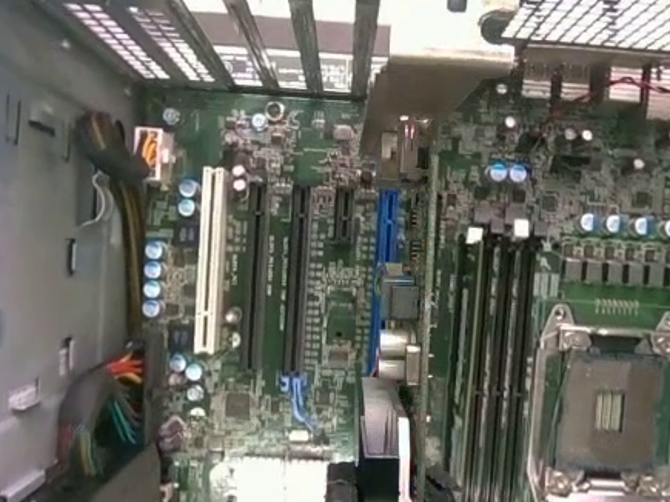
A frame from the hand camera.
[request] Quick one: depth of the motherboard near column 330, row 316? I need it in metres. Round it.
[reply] 0.29
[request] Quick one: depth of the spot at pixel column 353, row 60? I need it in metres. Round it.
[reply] 0.24
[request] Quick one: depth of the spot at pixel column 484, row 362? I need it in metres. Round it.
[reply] 0.29
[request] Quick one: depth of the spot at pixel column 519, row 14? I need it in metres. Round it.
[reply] 0.23
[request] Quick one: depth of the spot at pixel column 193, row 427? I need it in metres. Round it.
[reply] 0.29
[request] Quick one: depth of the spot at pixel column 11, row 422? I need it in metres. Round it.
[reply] 0.20
